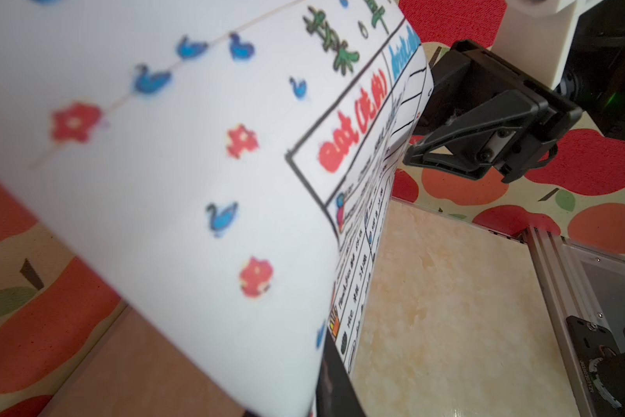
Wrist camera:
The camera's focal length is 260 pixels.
how far is the hand-drawn table menu at (190, 105) off the gripper centerline, left or right? Reply in plain English.
To be in line with the hand-drawn table menu at (190, 105), the fingertips should slide 21 mm left.

Homework: in the wrist camera image, how far above or below the gripper axis is the hand-drawn table menu at (190, 105)? Reply in plain English.
The end-effector-frame vertical offset from the gripper line to the hand-drawn table menu at (190, 105) comes out to 79 mm up.

